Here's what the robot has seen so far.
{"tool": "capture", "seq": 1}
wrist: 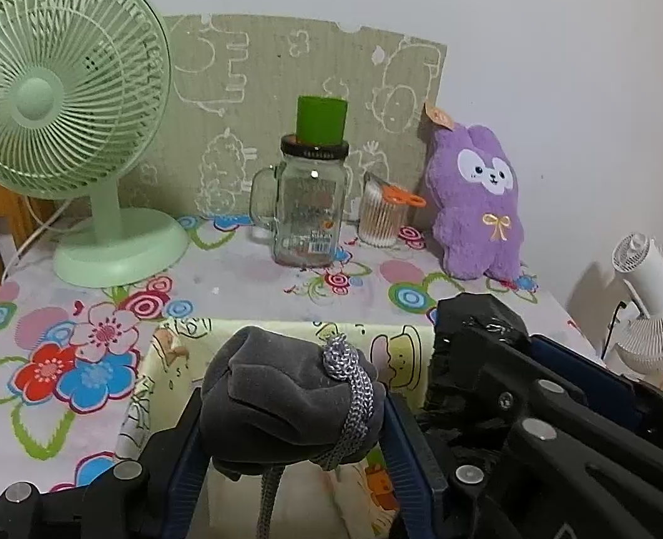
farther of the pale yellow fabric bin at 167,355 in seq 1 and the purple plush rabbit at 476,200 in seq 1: The purple plush rabbit.
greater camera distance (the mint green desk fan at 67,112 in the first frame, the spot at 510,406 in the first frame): The mint green desk fan at 67,112 in the first frame.
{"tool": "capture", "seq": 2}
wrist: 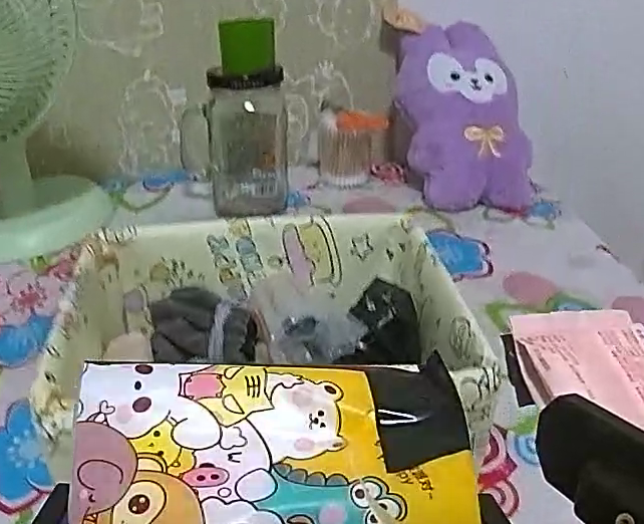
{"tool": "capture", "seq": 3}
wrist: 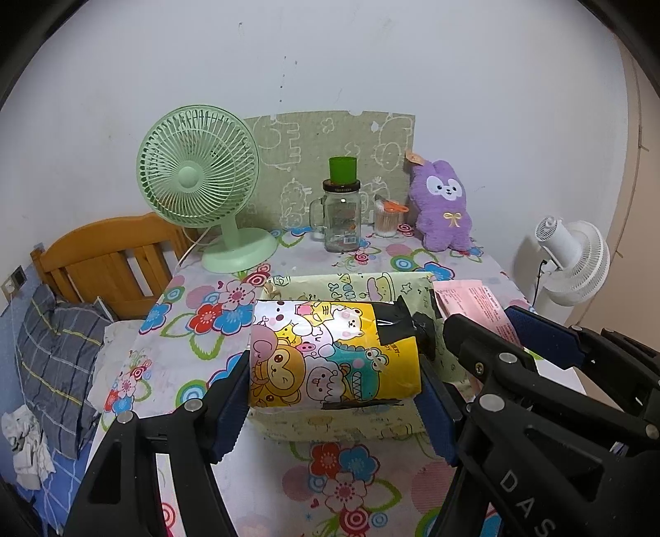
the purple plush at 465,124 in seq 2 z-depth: 60 centimeters.
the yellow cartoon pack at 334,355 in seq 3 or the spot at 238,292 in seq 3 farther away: The spot at 238,292 in seq 3.
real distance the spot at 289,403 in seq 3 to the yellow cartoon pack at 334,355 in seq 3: 3 centimeters.
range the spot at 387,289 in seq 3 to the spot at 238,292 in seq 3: 26 centimeters.
